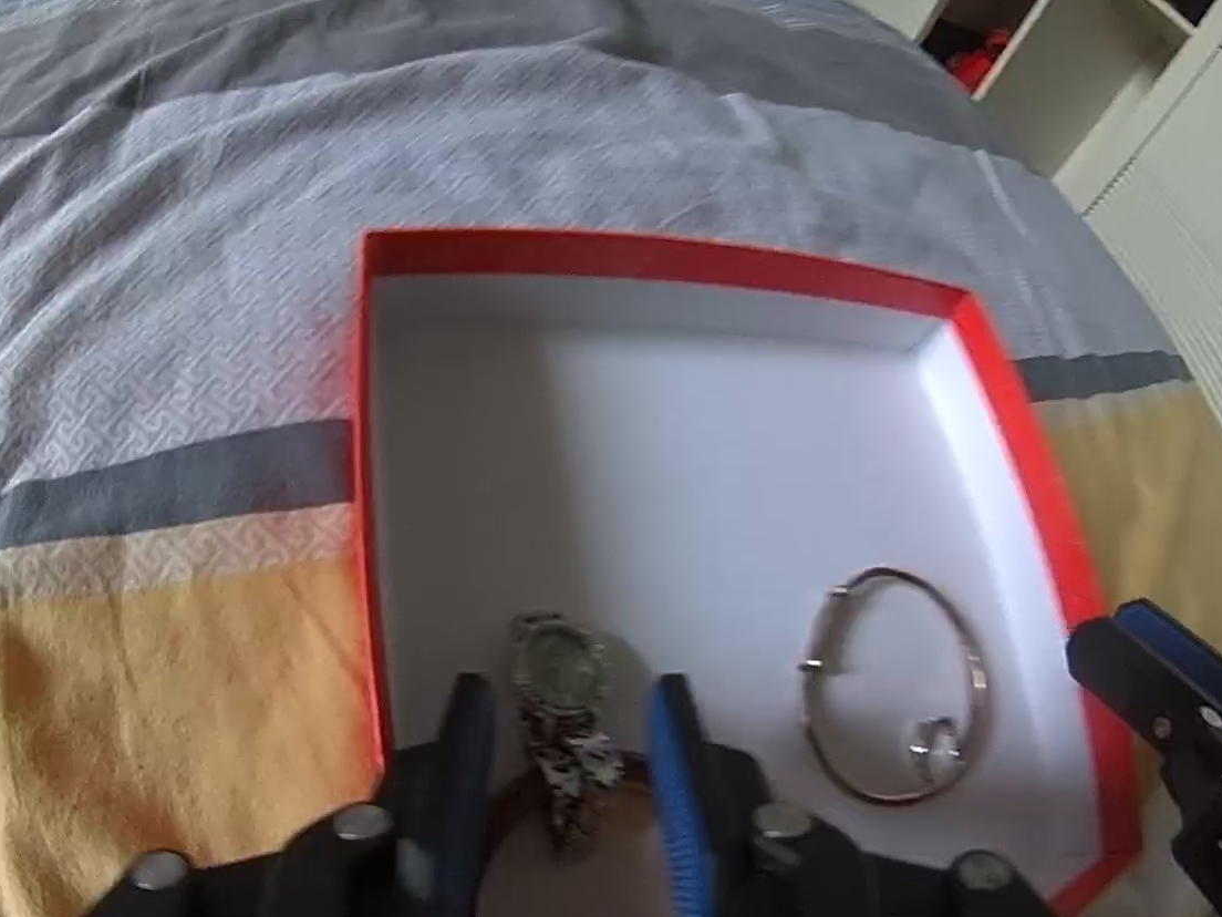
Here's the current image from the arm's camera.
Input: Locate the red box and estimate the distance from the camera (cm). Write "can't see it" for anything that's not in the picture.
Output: [671, 257], 17.8 centimetres
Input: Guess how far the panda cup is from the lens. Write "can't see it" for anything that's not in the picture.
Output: can't see it
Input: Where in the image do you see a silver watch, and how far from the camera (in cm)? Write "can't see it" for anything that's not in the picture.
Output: [566, 677], 15.0 centimetres
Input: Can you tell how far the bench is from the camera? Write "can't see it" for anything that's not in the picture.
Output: can't see it
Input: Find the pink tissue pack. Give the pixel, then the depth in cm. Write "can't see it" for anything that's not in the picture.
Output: can't see it
